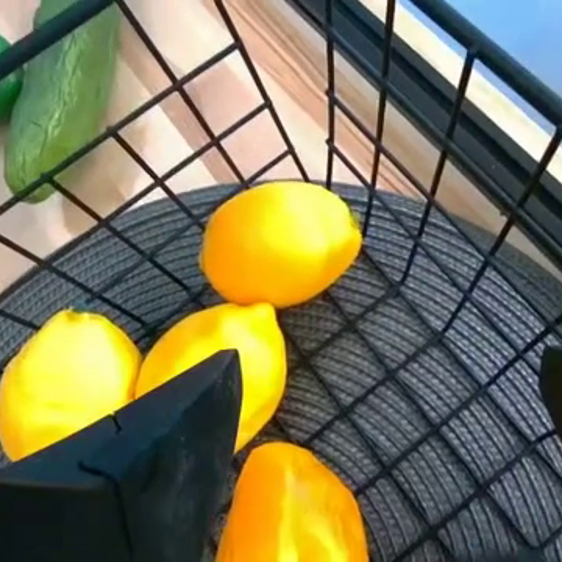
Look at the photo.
> Sideways move to line up with the lemon at [283, 234], please.
[A] right 3.6 centimetres [B] left 3.6 centimetres
[B]
> Tell me how much farther the gripper must advance to line up with the lemon at [283, 234].
[A] 3.0 centimetres [B] 9.5 centimetres [C] 1.7 centimetres [D] 5.3 centimetres
[B]
> Up or down from the gripper's aim in the wrist cam: how far to the lemon at [283, 234]?
Up 0.3 centimetres.
